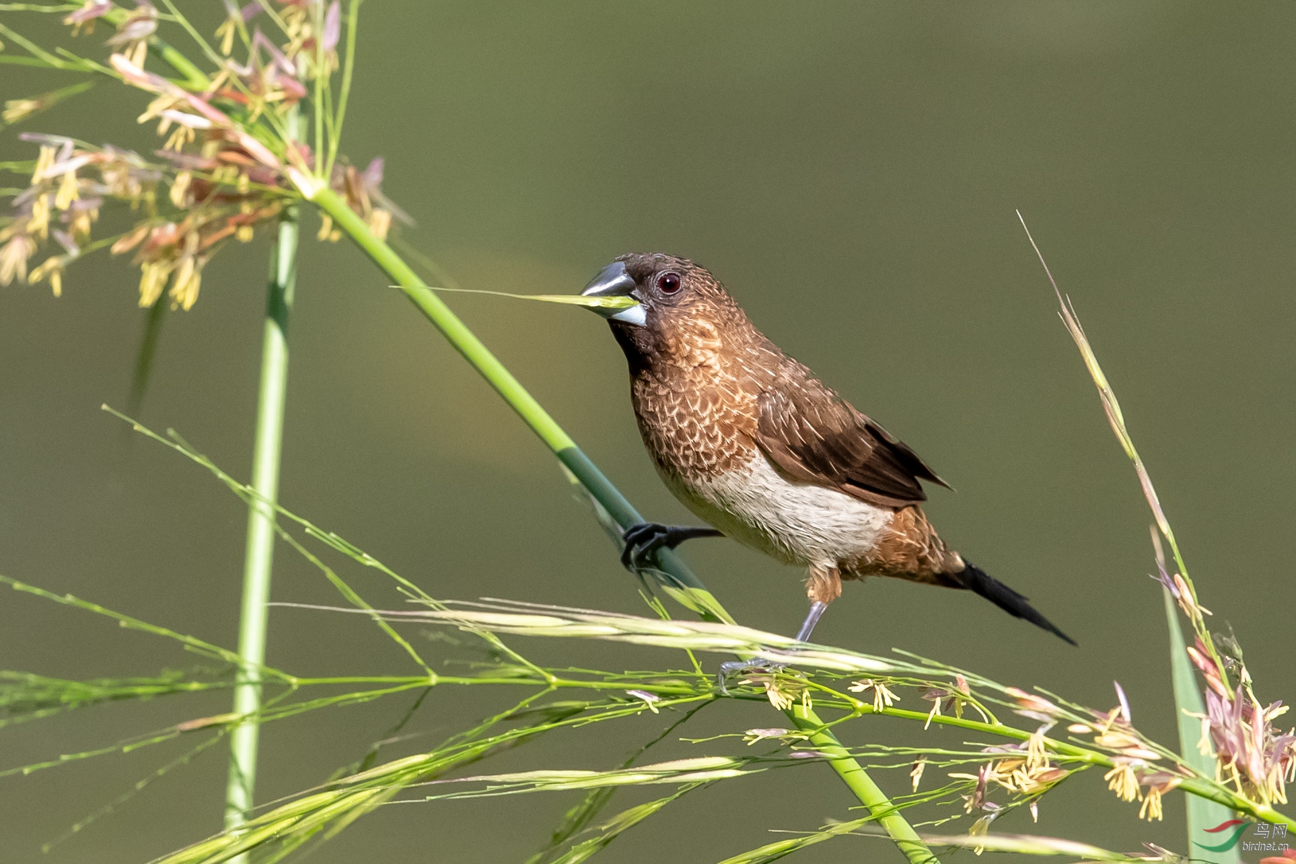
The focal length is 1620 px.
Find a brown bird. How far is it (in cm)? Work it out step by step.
Position in the image: (769, 447)
Opposite edges: (590, 284), (1072, 641)
Span in pixels = √((1072 − 590)² + (641 − 284)²) = 600 px
Actual span ≈ 11.9 cm
Depth = focal length × actual span ÷ span in pixels = 1620 × 11.9 ÷ 600 = 32.1 cm
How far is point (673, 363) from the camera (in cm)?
31.7
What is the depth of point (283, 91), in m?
0.27
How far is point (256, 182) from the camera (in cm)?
27.5
